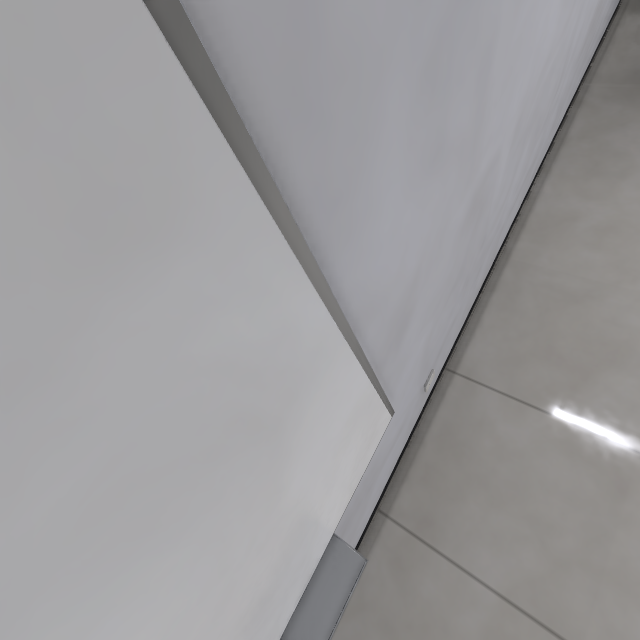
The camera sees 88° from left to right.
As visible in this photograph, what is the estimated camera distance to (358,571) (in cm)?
79.5

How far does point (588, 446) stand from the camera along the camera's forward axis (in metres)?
1.481

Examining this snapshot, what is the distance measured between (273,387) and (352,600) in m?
1.686

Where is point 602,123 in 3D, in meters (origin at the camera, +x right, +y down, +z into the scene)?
(1.886, -1.312, 2.203)

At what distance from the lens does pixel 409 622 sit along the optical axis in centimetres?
140.1

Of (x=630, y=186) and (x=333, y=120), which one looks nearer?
(x=333, y=120)

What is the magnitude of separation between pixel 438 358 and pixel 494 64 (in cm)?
108.1

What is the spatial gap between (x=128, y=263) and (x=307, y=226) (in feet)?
0.612

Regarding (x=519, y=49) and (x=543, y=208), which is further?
(x=543, y=208)

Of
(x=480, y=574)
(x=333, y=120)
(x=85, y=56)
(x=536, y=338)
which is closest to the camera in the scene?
(x=85, y=56)

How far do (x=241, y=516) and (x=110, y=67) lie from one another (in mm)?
399

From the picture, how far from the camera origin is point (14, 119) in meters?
0.114

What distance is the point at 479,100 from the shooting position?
0.611 m

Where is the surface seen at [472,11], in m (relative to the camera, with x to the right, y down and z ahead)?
(0.207, -0.418, 0.447)

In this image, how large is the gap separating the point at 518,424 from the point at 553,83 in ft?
4.796

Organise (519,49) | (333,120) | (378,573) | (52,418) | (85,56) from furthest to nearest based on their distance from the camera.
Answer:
(378,573) > (519,49) > (333,120) > (52,418) > (85,56)

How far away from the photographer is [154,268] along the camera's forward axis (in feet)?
0.578

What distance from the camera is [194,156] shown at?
17.2cm

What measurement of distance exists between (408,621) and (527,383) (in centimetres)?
120.1

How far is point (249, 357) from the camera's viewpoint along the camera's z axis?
274 millimetres

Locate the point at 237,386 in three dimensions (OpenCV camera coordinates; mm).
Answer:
(-69, 55, 275)

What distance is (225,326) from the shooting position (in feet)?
0.777

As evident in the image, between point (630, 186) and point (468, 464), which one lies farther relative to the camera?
point (630, 186)
